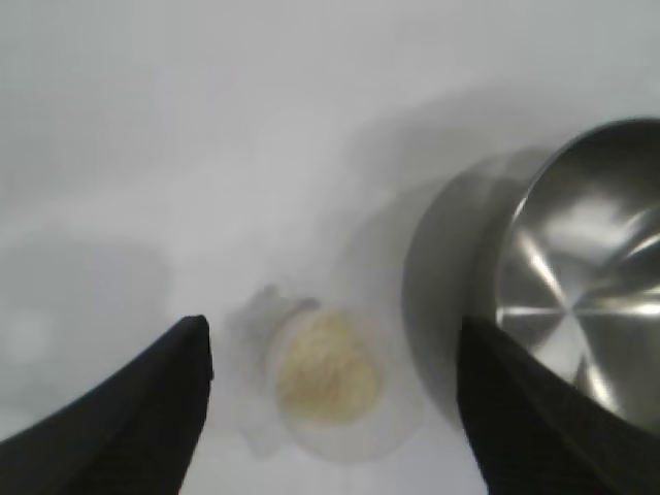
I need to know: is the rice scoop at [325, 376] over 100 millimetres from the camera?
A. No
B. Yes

B.

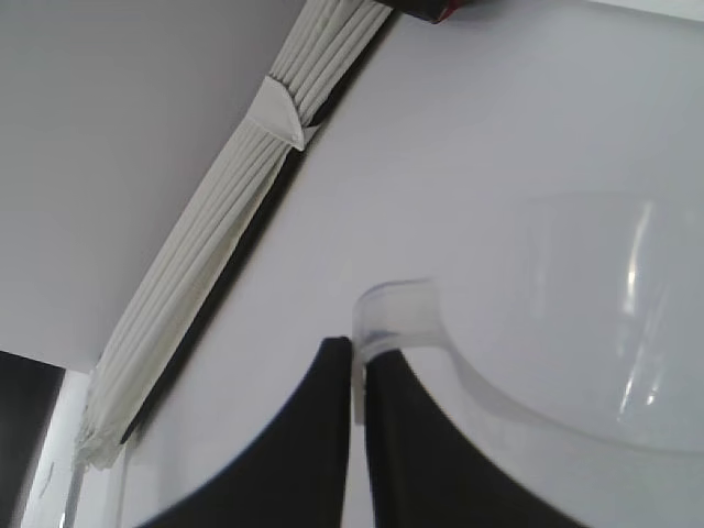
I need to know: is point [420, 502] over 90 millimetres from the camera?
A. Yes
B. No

B.

